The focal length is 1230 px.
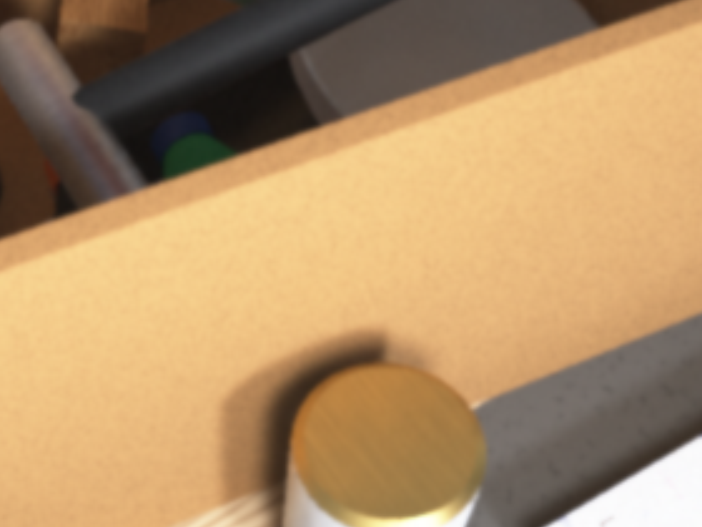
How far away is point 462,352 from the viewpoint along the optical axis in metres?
0.514

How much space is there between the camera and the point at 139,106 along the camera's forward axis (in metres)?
0.473

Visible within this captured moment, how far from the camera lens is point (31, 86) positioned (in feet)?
1.557

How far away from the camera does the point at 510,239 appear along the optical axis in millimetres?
453

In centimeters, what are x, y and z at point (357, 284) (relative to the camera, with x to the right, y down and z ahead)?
(0.2, 0.7, 42.6)

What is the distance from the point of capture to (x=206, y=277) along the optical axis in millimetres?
378

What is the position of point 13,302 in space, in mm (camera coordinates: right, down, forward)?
(-95, 11, 340)

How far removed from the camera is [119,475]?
17.99 inches

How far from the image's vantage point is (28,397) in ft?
1.257

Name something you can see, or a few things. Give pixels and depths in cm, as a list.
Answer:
- hammer (299, 8): 49.0 cm

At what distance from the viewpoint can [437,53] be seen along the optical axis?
0.664m
